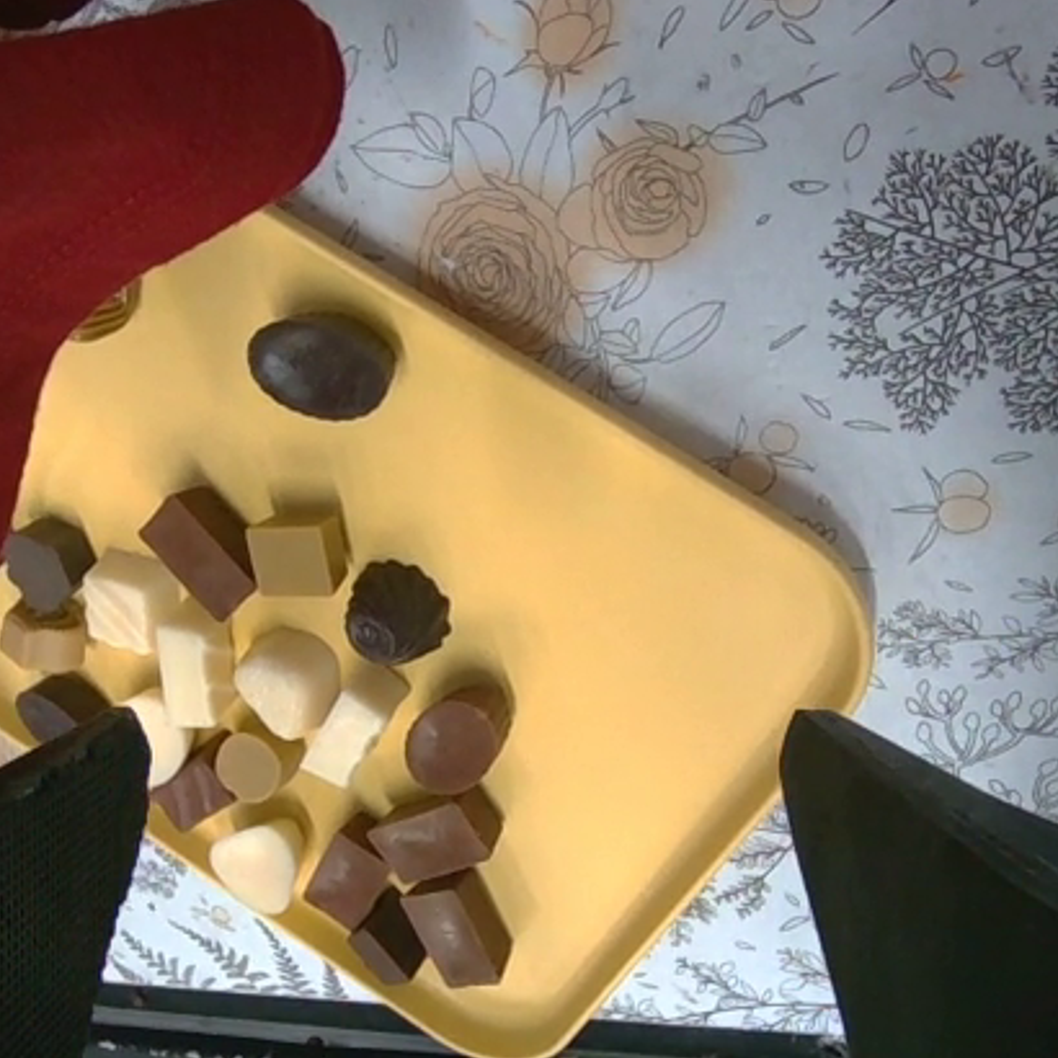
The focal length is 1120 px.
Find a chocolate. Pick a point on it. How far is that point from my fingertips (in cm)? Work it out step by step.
Where the fingertips would meet: pixel (468, 728), depth ≈ 14.9 cm
Chocolate: pixel (287, 669), depth ≈ 32.5 cm
Forward = object depth − fingertip depth = 32.5 − 14.9 = 17.6 cm
Right of the fingertips ≈ -5.4 cm
Down from the fingertips ≈ 0.4 cm
Distance = √(forward² + right² + down²) = √(17.6² + (-5.4)² + 0.4²) = 18.4 cm
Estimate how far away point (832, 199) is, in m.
0.231
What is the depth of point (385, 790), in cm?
34.9
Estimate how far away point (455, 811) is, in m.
0.320
